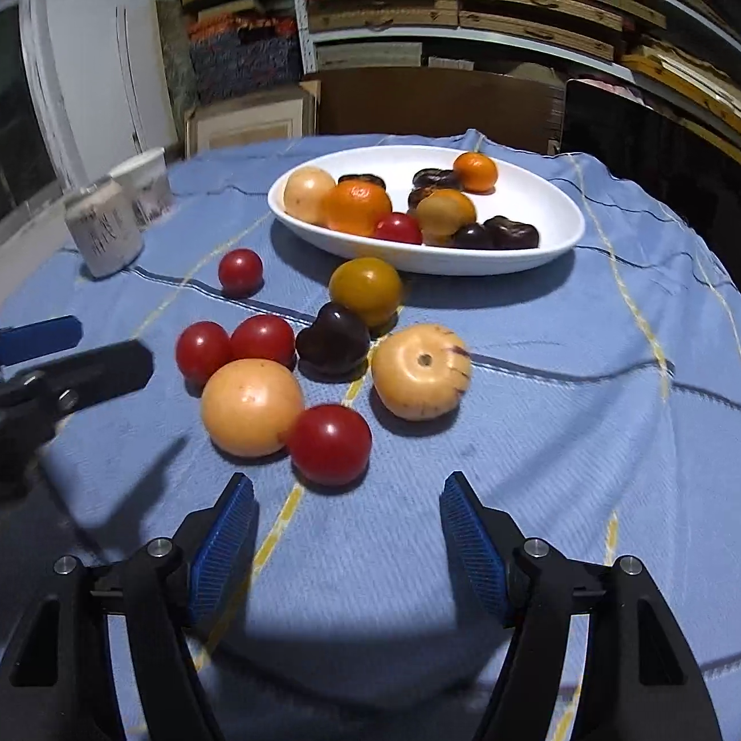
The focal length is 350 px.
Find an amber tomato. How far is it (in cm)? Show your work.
Location: (366, 289)
Edge pixels: (341, 265), (397, 314)
Apparent size = √((397 − 341)² + (314 − 265)²) = 74 px
Physical size ≈ 3.7 cm
Depth = focal length × physical size ÷ apparent size = 350 × 3.7 ÷ 74 = 17.5 cm
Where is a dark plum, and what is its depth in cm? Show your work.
Location: (332, 341)
Edge pixels: (309, 325), (359, 370)
Apparent size = √((359 − 309)² + (370 − 325)²) = 67 px
Physical size ≈ 3.0 cm
Depth = focal length × physical size ÷ apparent size = 350 × 3.0 ÷ 67 = 15.7 cm
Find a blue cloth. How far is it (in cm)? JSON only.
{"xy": [605, 320], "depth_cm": 17.8}
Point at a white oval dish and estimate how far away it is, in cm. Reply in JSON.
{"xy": [548, 188], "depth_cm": 24.8}
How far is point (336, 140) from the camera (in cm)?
47.3
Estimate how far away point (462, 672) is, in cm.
8.4
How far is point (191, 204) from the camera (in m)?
0.35
